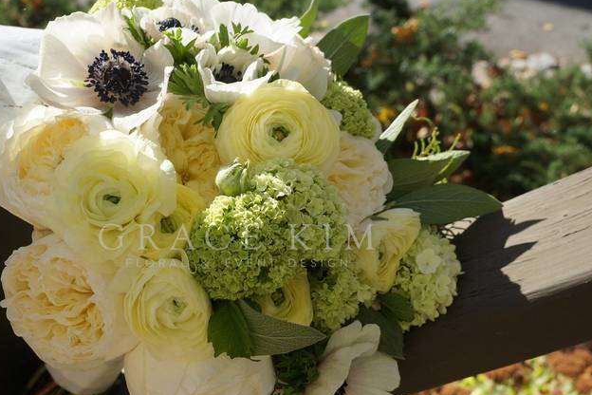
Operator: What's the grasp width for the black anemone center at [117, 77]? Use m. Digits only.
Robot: 0.03
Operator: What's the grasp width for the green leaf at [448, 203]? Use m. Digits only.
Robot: 0.02
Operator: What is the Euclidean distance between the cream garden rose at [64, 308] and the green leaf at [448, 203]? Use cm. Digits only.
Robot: 24
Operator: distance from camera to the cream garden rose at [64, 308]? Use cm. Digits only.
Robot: 68
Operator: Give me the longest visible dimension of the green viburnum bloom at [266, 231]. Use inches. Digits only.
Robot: 3
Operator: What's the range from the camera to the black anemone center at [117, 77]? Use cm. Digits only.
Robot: 71
